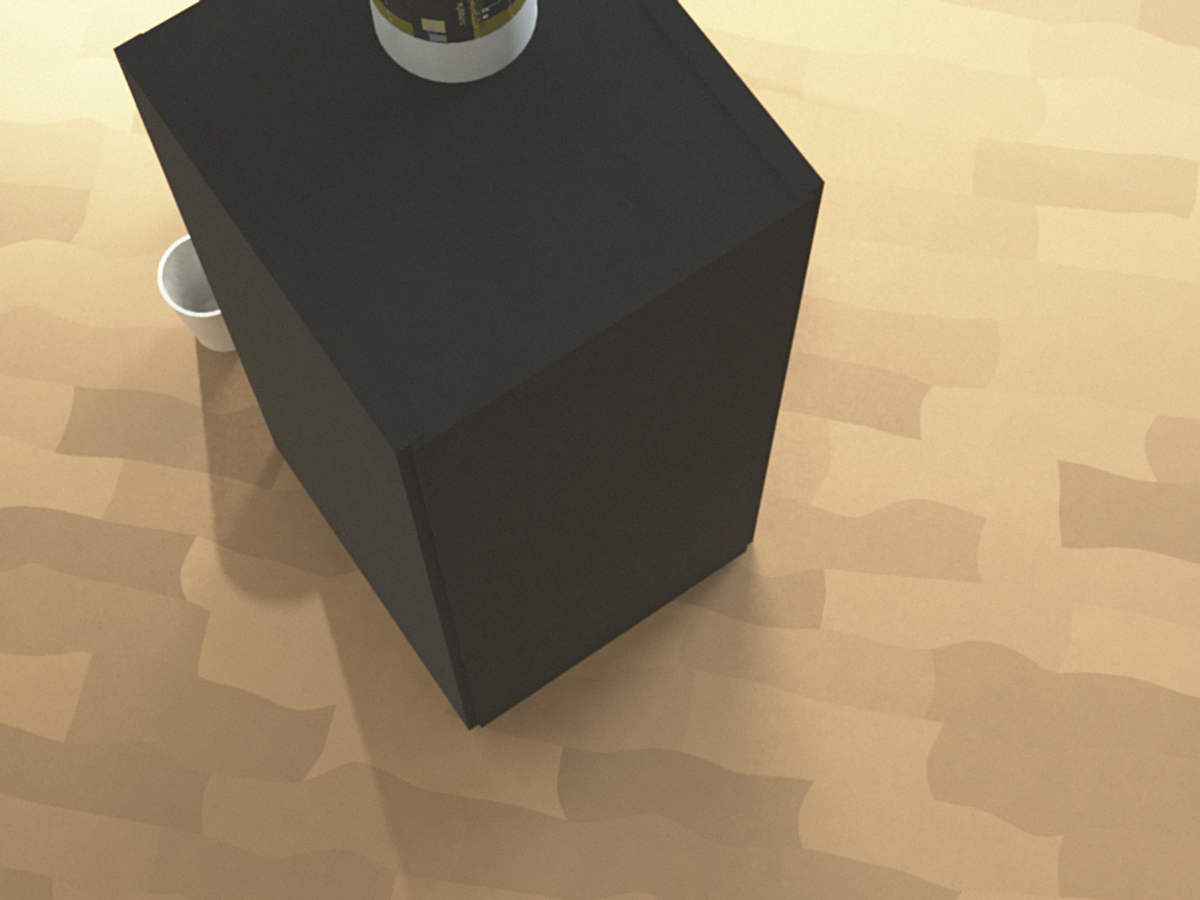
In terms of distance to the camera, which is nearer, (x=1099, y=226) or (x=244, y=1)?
(x=244, y=1)

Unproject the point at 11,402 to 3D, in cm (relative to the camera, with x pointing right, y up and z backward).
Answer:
(-47.1, 3.8, -175.4)

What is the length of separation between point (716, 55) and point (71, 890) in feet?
2.74

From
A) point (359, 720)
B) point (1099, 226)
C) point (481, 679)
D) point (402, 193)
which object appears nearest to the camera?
point (402, 193)

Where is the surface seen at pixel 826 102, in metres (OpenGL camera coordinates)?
(0.191, 0.292, -1.845)

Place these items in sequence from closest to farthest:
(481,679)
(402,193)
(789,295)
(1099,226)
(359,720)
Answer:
(402,193), (789,295), (481,679), (359,720), (1099,226)

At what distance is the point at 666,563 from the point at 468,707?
0.18m

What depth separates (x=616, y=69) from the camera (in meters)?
1.16

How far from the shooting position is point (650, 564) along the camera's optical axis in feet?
5.12

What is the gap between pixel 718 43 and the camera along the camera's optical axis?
1.86 meters

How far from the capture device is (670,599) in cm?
168.7

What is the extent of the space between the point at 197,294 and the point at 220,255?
488mm

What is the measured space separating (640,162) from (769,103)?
72.4 cm

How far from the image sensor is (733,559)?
170.4 cm

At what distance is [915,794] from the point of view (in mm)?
1641

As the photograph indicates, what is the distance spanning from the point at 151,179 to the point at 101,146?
0.05 meters

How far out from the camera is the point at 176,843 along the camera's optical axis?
5.351 ft

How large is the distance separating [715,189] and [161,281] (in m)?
0.68

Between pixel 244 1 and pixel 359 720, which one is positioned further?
pixel 359 720

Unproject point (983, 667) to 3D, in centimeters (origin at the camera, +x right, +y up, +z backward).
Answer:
(29.3, -16.6, -167.5)

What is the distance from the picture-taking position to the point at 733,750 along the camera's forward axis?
165.4cm

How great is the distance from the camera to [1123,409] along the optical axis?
174.8 centimetres

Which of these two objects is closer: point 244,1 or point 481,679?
point 244,1
